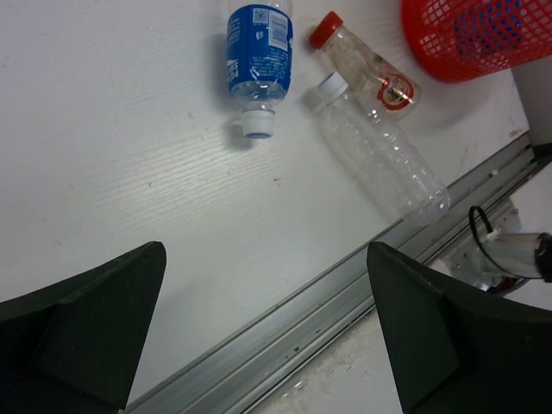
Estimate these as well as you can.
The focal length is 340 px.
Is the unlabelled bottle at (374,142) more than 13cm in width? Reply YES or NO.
NO
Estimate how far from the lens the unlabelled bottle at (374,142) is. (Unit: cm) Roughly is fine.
38
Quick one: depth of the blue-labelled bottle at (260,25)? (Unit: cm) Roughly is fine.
30
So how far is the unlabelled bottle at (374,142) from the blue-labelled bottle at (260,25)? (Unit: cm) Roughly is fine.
18
